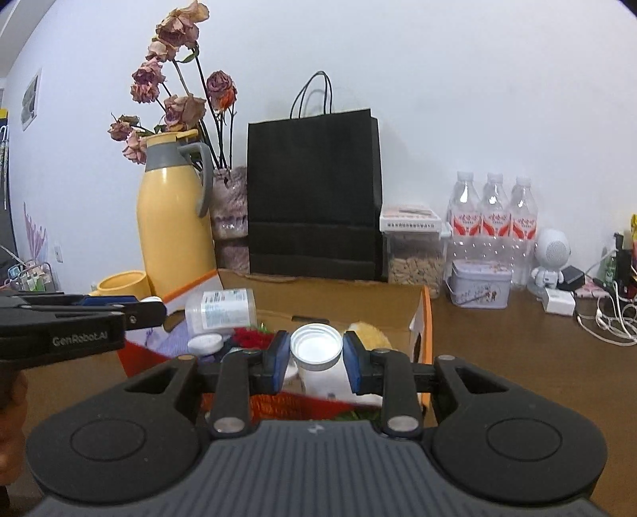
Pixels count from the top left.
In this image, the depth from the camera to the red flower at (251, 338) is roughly 28.0cm.
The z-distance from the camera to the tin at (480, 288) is 44.4cm.
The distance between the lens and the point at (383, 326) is 40.9cm.
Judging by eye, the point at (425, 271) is 48.5cm from the camera.
